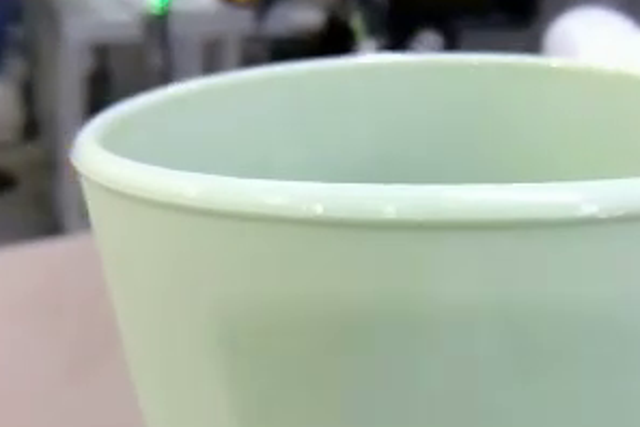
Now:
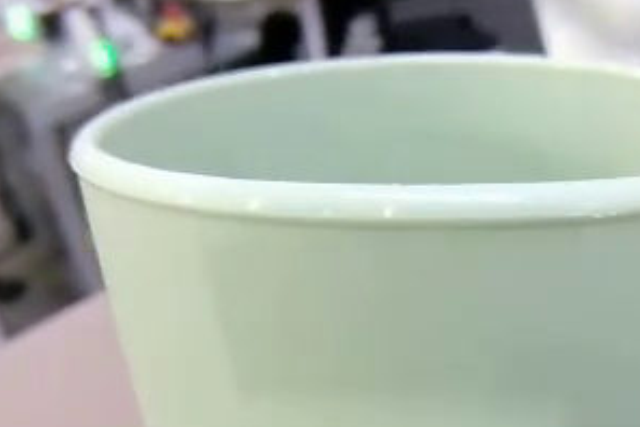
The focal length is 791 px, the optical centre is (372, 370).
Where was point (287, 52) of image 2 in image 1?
[343, 45]
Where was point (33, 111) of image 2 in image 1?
[72, 25]
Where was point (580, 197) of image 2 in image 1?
on the gripper
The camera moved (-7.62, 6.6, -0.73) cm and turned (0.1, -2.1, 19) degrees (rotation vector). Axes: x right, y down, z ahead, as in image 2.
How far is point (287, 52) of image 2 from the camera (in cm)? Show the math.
In image 1: (343, 45)
Lens distortion: too large to triangulate
Depth: about 254.5 cm
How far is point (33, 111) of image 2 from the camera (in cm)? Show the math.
In image 1: (72, 25)
Lens distortion: too large to triangulate
Depth: about 170.8 cm
